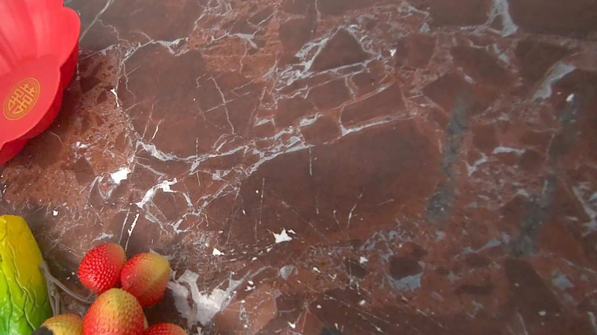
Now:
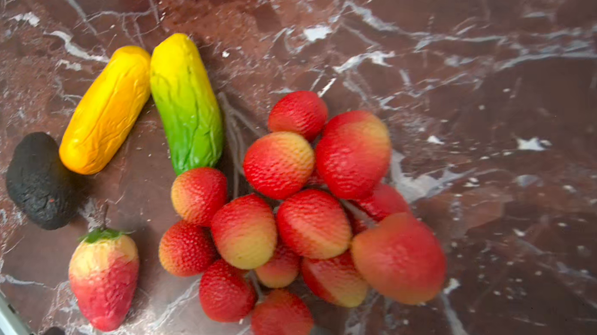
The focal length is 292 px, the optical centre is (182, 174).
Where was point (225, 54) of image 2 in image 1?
[55, 213]
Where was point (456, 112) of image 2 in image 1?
[228, 221]
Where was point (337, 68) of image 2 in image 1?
[138, 204]
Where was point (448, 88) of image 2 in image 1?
[218, 200]
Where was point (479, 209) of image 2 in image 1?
[260, 311]
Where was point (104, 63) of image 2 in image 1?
out of view
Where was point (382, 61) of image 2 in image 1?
[169, 188]
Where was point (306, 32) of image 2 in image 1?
[112, 176]
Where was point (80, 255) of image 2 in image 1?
out of view
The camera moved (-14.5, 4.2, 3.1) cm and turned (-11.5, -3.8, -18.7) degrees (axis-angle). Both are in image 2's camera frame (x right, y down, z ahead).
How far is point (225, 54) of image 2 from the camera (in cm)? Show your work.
Match in image 1: (55, 213)
Lens distortion: small, but non-square pixels can throw off triangulation
Depth by eye ≈ 27.2 cm
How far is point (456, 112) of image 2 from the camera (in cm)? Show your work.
Match in image 1: (228, 221)
Lens distortion: small
Without the rotation = (228, 221) rotated by (11.5, 3.8, 18.7) degrees = (239, 178)
Parallax in x = 239 - 456 = -217 px
Pixels from centre = 239 - 182 = 57 px
Depth = (focal length · move right - pixels from centre · move ahead) / parallax = (292 · (-14.5) - 57 · 3.1) / (-217) = (-4234 - 176.7) / (-217) = -4410.7 / (-217) = 20.3 cm
